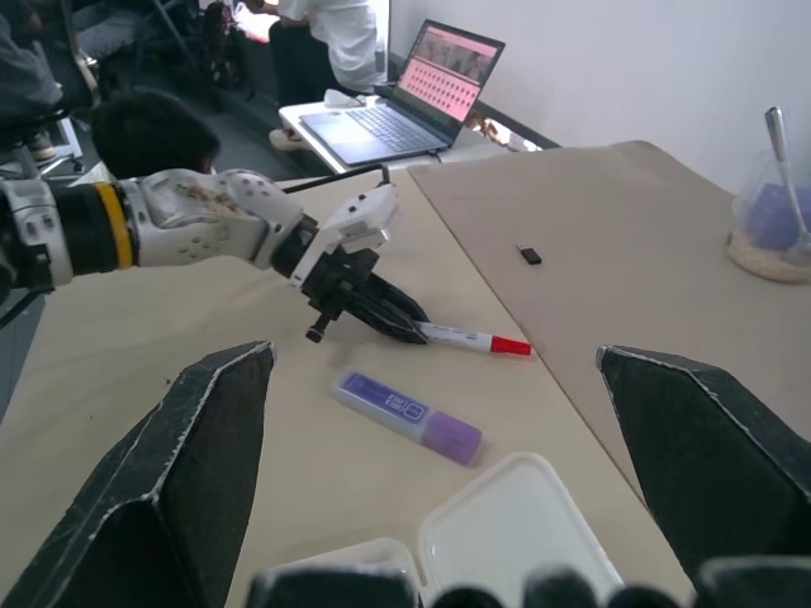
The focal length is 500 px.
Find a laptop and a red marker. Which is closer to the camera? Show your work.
Laptop: pixel (451, 62), depth ≈ 112.1 cm
Red marker: pixel (485, 342), depth ≈ 39.8 cm
Depths: 39.8 < 112.1
Answer: red marker
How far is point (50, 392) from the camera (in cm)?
35.3
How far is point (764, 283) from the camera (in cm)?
48.7
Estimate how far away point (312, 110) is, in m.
1.19
